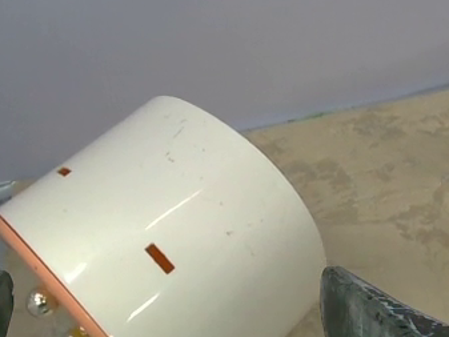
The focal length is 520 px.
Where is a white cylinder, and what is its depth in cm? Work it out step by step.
Position in the image: (176, 244)
Edges: (85, 331), (279, 172)
Size in the image = √((279 − 85)² + (331 − 172)²) = 251 px
True size ≈ 16.9 cm
Depth = focal length × true size ÷ size in the image = 520 × 16.9 ÷ 251 = 35.0 cm
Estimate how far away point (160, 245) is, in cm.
33.8
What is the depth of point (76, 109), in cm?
67.0
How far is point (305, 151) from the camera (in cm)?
67.9
